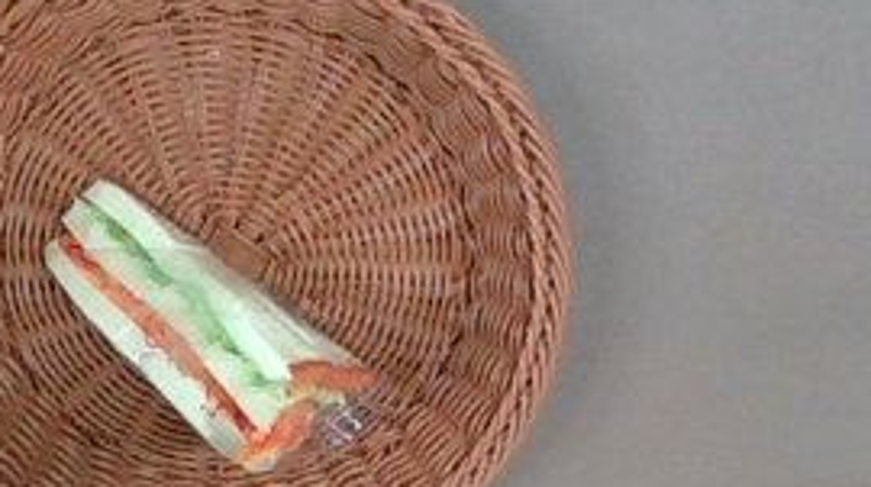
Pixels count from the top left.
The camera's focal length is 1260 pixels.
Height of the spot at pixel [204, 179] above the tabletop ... 1.8 cm
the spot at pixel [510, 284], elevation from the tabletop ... 4.1 cm
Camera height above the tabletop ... 56.9 cm
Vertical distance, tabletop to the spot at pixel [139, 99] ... 1.6 cm
